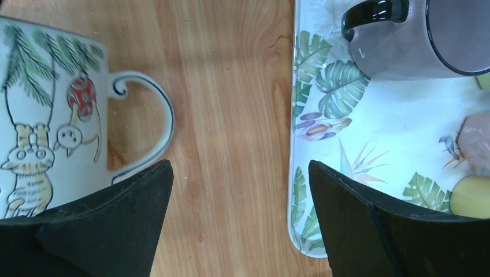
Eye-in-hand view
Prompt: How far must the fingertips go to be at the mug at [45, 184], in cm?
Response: Close to 9.5 centimeters.

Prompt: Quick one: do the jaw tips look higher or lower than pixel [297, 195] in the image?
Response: In the image, the jaw tips appear higher than pixel [297, 195].

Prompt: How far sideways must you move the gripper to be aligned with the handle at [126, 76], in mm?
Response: Something like 91 millimeters to the left.

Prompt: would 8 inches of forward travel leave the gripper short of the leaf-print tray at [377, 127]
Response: no

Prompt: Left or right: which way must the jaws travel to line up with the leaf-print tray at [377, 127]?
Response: That's right.

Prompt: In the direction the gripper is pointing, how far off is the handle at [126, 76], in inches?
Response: 3.5 inches.

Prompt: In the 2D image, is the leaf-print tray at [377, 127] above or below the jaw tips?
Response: In the 2D image, the leaf-print tray at [377, 127] is above the jaw tips.

